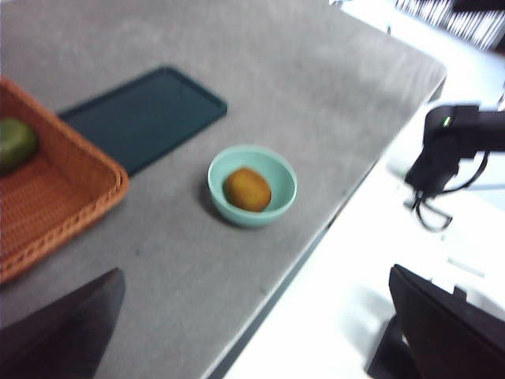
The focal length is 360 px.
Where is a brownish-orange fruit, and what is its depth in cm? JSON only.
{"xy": [248, 191], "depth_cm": 47.7}
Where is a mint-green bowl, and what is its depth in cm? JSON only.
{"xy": [267, 162], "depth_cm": 51.8}
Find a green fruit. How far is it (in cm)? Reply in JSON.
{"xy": [18, 137], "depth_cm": 44.1}
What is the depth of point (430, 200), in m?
0.583
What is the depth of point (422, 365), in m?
0.103
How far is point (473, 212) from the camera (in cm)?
58.3
